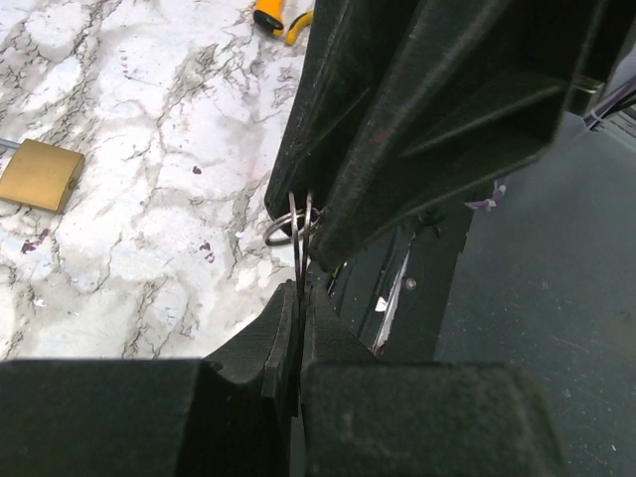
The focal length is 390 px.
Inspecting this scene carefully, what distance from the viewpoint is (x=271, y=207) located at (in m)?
0.120

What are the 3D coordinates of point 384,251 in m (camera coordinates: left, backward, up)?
(-0.067, -0.419, -0.009)

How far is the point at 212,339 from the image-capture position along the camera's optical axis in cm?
32.8

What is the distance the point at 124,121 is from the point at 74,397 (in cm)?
40.1

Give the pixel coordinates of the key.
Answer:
(299, 283)

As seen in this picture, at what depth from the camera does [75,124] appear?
35.4 centimetres

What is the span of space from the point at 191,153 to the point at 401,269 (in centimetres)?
24.6

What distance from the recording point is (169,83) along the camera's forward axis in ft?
1.324

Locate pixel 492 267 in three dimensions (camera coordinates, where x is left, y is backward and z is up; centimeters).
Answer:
(-20.3, -46.0, -2.9)

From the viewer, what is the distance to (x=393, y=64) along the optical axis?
8.8 centimetres

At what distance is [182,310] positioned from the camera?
0.328 m

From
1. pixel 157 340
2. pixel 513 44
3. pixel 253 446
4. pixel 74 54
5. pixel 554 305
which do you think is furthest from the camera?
pixel 554 305

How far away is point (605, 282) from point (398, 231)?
1.041 ft

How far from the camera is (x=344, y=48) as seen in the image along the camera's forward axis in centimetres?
10.1

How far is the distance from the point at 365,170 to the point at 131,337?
28.3cm

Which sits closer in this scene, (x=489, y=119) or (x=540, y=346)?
(x=489, y=119)

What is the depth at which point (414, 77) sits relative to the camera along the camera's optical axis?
0.084m

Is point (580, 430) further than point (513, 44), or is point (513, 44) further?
point (580, 430)
